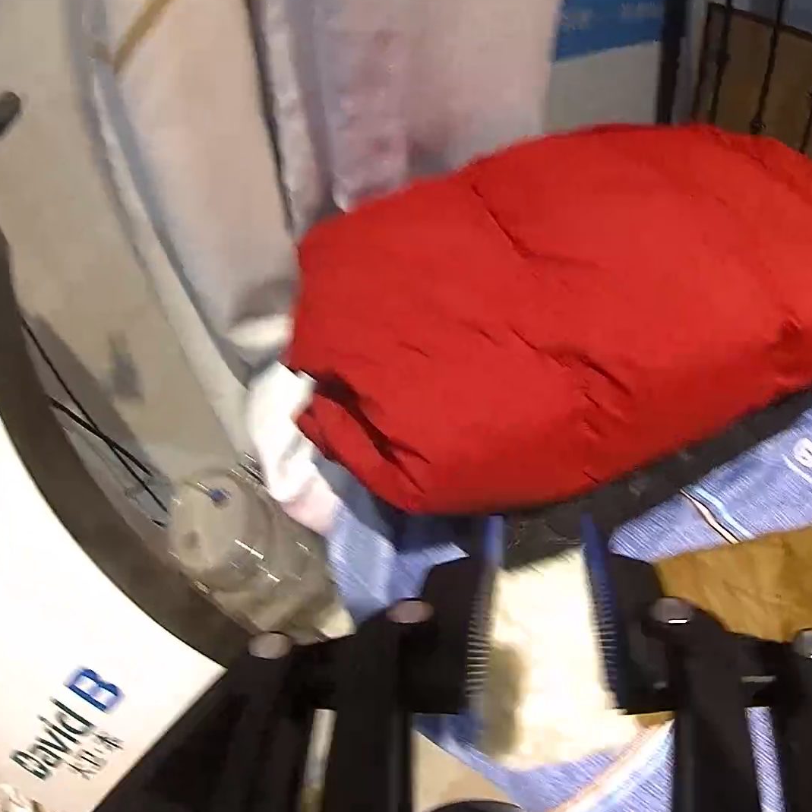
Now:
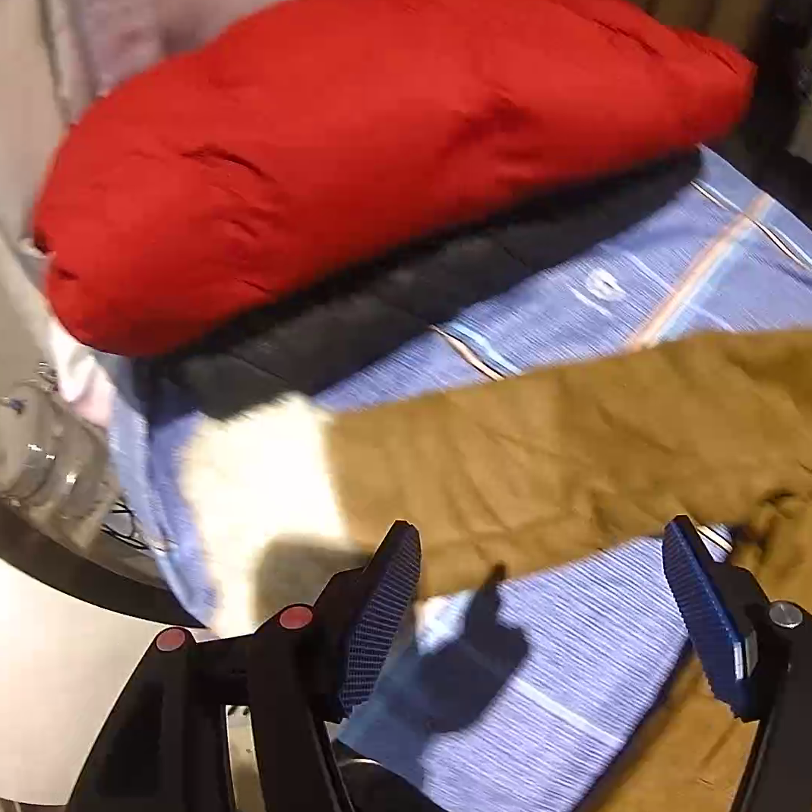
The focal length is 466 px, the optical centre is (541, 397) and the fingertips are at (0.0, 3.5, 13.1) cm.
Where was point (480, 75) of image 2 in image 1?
[773, 297]
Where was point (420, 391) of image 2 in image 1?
[671, 548]
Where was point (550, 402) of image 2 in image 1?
[777, 564]
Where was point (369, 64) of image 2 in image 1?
[683, 270]
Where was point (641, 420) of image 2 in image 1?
out of view
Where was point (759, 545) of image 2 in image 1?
out of view
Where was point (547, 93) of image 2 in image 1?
out of view
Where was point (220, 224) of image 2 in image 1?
[576, 425]
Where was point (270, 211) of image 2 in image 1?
[622, 419]
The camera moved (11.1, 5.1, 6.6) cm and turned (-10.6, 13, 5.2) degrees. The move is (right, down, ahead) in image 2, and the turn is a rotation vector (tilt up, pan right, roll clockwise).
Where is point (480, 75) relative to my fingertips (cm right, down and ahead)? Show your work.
Same point in image 1: (773, 297)
Lens distortion: too large to triangulate
Depth ~ 20.9 cm
Right of the camera ~ -3.3 cm
Down from the camera ~ -17.6 cm
Offset = (right, down, depth) - fingertips = (-3.3, -17.6, 20.9) - (0.0, 3.5, 13.1) = (-3.3, -21.1, 7.8) cm
If I closed now, would that point be between the fingertips? no
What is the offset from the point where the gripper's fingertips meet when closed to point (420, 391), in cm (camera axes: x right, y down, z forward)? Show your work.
Same point in image 1: (671, 548)
Lens distortion: too large to triangulate
Depth ~ 31.2 cm
Right of the camera ~ -8.3 cm
Down from the camera ~ -0.4 cm
Offset = (right, down, depth) - fingertips = (-8.3, -0.4, 31.2) - (0.0, 3.5, 13.1) = (-8.3, -3.9, 18.1) cm
If I closed now, would that point be between the fingertips? no
